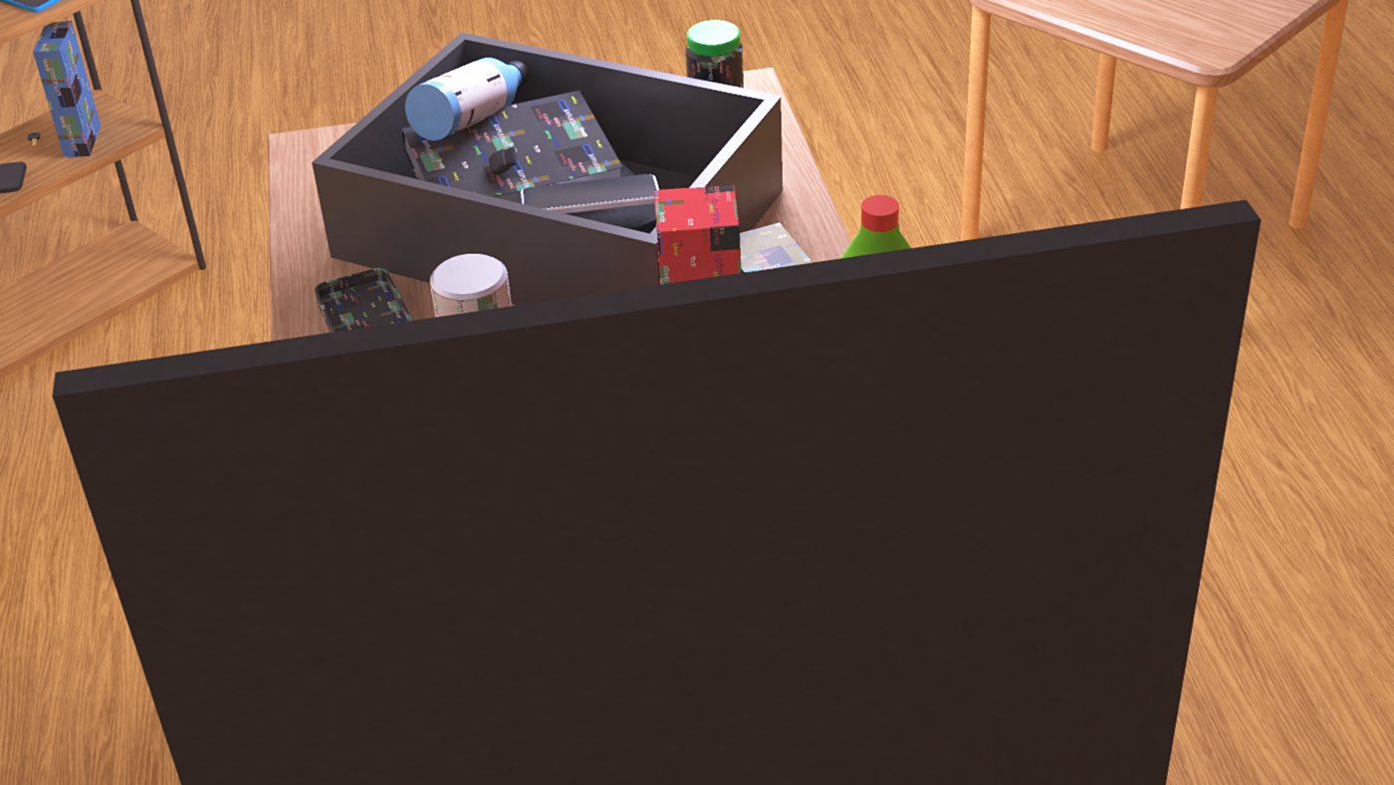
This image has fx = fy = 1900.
I'm about to grab the bottle at (463, 97). How wide is it (m)? -> 0.06
From this vantage point, how far off is the book (m)? -> 2.04
